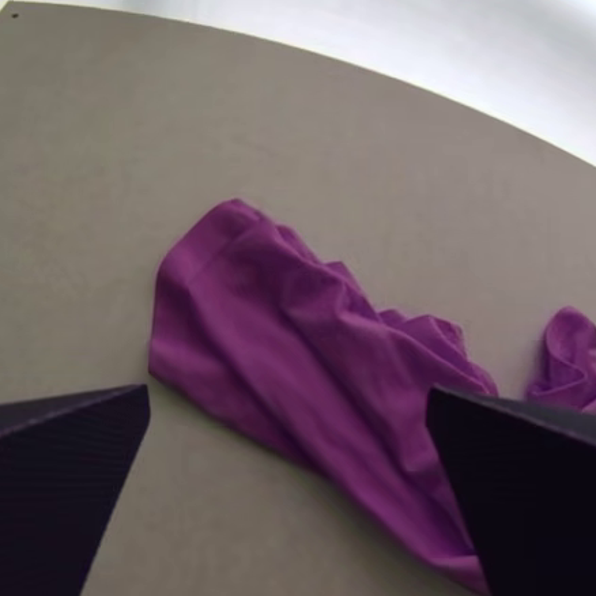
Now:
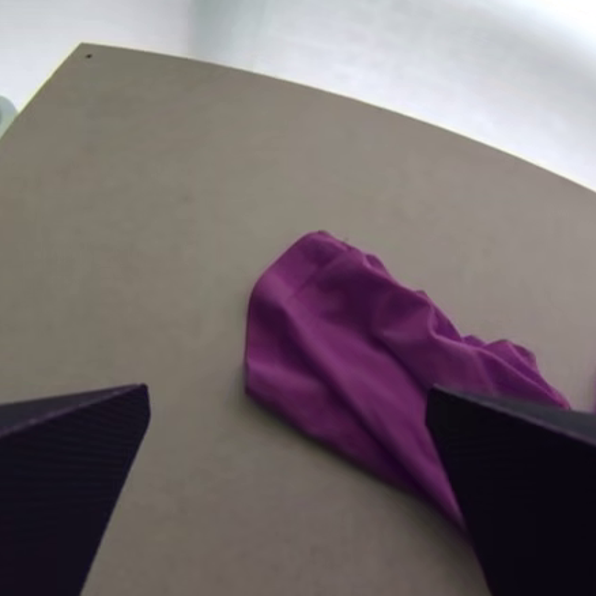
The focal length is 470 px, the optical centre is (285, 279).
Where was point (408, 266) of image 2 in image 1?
[329, 231]
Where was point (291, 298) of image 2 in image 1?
[199, 275]
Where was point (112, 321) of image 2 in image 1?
[26, 304]
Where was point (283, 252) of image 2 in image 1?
[194, 224]
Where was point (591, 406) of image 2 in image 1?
[521, 389]
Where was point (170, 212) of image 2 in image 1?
[84, 185]
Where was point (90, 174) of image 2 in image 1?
[8, 148]
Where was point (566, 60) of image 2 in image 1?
[530, 8]
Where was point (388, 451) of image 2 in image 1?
[289, 433]
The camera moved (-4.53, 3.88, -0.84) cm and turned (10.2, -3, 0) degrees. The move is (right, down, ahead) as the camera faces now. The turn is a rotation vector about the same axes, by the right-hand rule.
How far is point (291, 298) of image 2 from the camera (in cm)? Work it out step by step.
Same point in image 1: (199, 275)
Lens distortion: small
Corrected for the turn = (199, 275) rotated by (-10.2, 3, 0) degrees = (223, 359)
Parallax in x = 223 − 291 = -68 px
Pixels from centre = 223 − 285 = -62 px
Depth = (focal length × move right − pixels from centre × move ahead) / parallax = (470 × (-4.53) − (-62) × (-0.84)) / (-68) = (-2129.1 − 52.08) / (-68) = -2181.18 / (-68) = 32.1 cm
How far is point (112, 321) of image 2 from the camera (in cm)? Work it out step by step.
Same point in image 1: (26, 304)
Lens distortion: too large to triangulate
Estimated depth ≈ 28.5 cm
